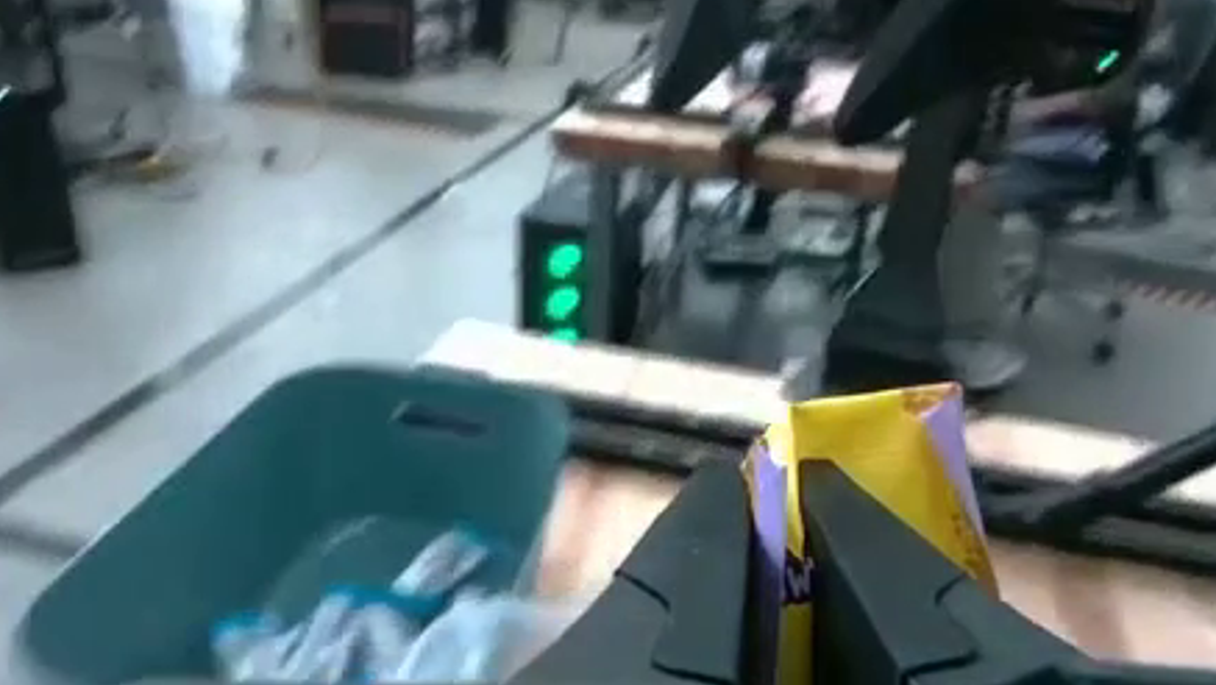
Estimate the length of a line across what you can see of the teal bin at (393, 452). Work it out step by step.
Physical size ≈ 26.0 cm
Edges: (54, 582), (567, 434)
Apparent size = √((567 - 54)² + (582 - 434)²) = 534 px
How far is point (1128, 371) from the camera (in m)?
2.894
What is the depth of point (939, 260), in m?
0.596
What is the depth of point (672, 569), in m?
0.076
